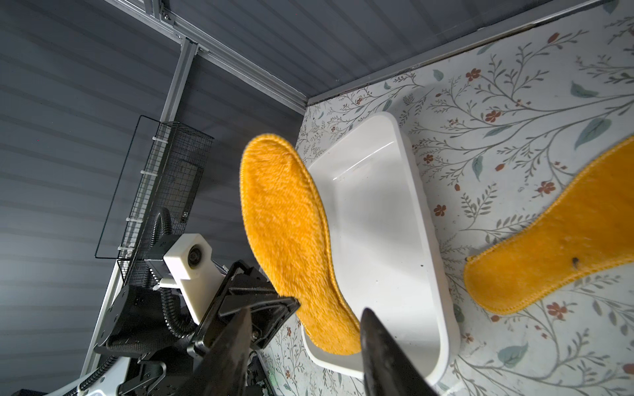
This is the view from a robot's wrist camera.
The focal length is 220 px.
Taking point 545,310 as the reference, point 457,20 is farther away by 131 mm.
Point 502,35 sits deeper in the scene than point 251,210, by 118 mm.
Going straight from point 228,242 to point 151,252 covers 559 mm.
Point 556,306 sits 213 mm from the camera.
